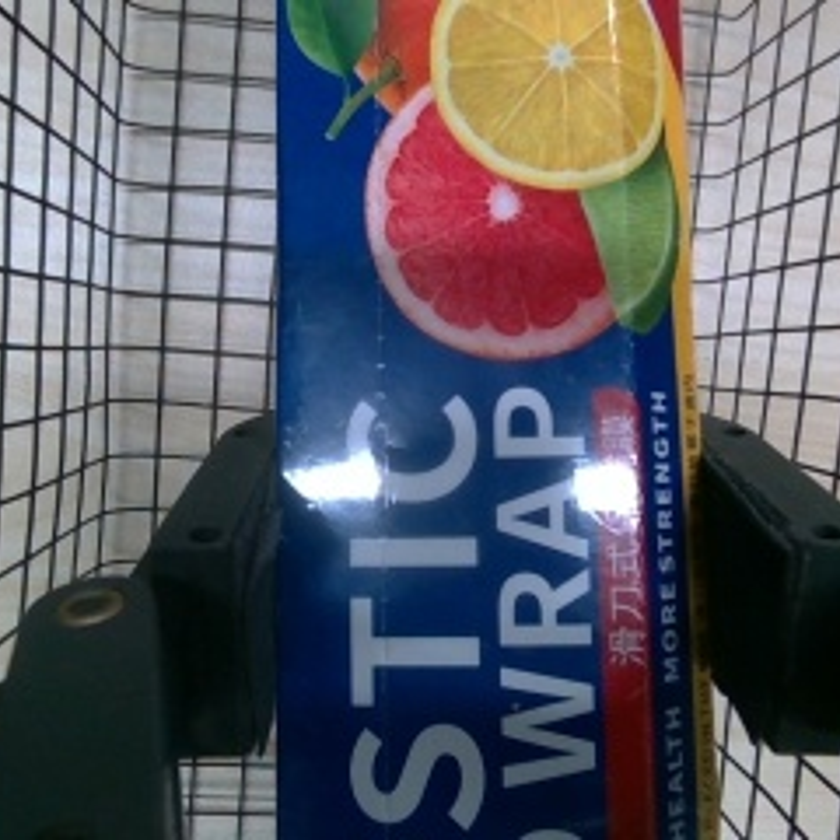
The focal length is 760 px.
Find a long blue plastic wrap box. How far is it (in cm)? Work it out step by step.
Pixel: (481, 523)
Opposite edges: (278, 420), (694, 420)
Apparent span = 694 − 278 = 416 px
Actual span ≈ 4.6 cm
Distance = focal length × actual span ÷ apparent span = 760 × 4.6 ÷ 416 = 8.4 cm
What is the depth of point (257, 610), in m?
0.07
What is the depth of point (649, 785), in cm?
7.8
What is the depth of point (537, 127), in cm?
8.4
